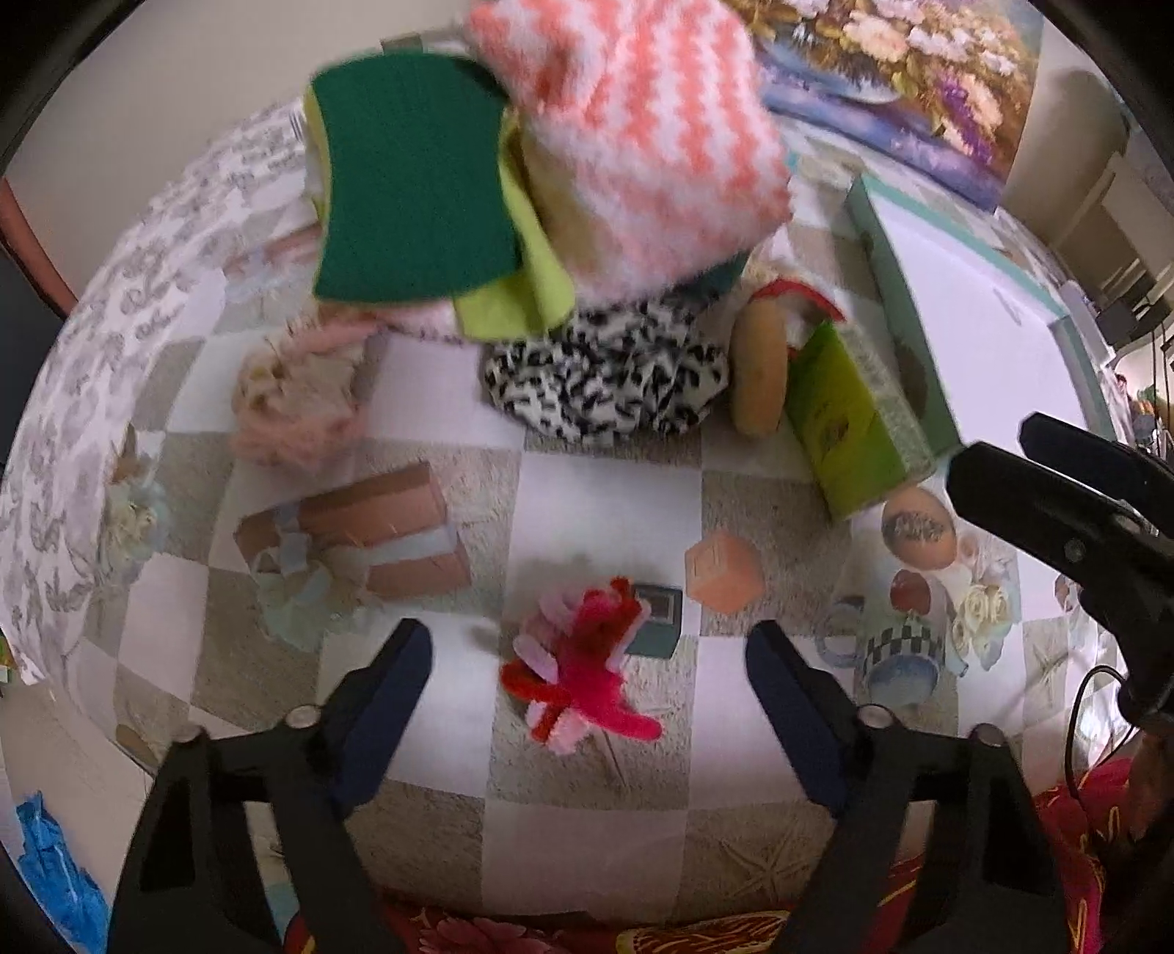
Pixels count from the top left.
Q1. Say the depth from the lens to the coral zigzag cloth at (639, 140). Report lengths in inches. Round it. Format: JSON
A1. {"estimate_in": 4}

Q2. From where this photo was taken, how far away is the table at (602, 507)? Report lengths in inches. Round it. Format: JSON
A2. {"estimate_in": 6}

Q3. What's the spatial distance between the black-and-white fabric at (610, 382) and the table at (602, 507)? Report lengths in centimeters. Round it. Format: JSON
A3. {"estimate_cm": 4}

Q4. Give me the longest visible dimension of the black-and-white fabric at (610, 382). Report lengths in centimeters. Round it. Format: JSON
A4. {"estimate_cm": 9}

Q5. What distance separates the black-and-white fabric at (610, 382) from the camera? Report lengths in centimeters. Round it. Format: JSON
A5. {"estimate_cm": 15}

